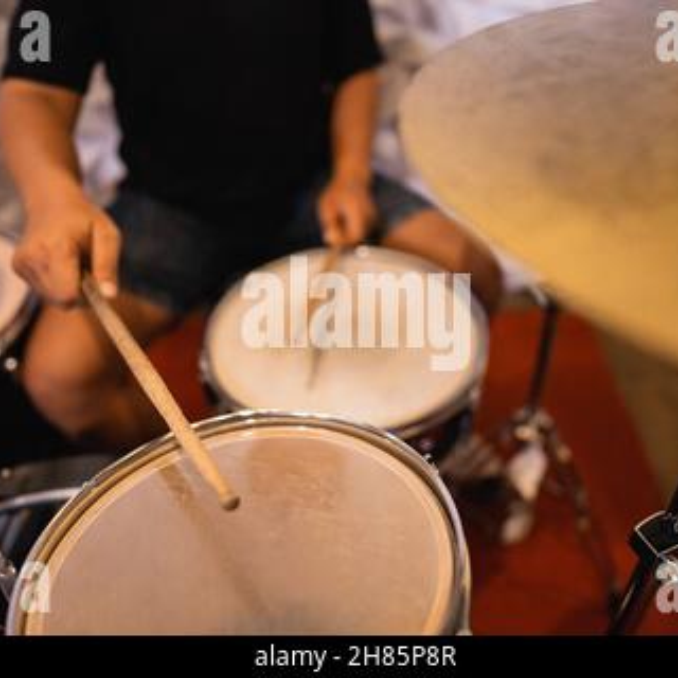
Is the cymbal stand seen at <556, 450> at less than 3 m from the camera? (yes/no) -> yes
Compare the depth of the denim shorts seen at <227, 244> and the wooden drumstick seen at <157, 393>; which is closer to the camera? -> wooden drumstick
Now find how far the wooden drumstick seen at <157, 393> is from the denim shorts seen at <227, 244>. In m, please. -> 0.54
Where along the depth axis is the surface at <147, 251>, counting from the camera in m? -> 1.21
What's the depth to the black stand arm seen at <676, 515> in m? -> 0.85
